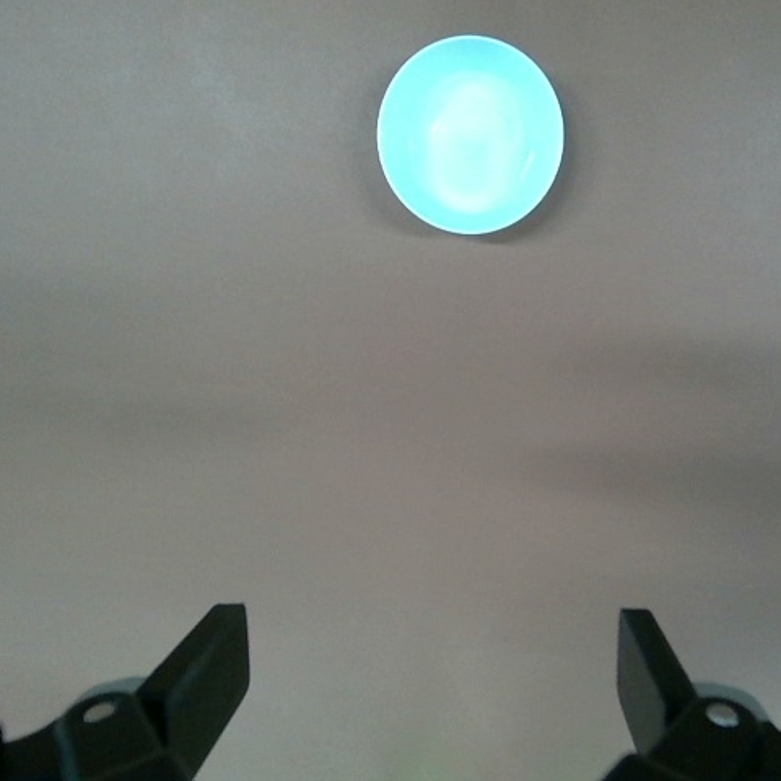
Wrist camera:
Q1. How far apart are the jaw tips and the blue bowl @ (471, 135)? Roughly is fine.
A1. Measured from the fingertips, the blue bowl @ (471, 135) is 37 centimeters away.

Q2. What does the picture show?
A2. A light turquoise bowl on a plain grey surface, with two black gripper fingers at the bottom edge.

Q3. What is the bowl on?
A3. The bowl is on a plain grey surface.

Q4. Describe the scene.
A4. A round, light turquoise bowl sits on a plain grey surface, with soft shadows around it. Two black gripper fingers reach in from the bottom left and bottom right corners. Nothing is between the fingers.

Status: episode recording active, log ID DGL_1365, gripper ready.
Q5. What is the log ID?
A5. DGL_1365

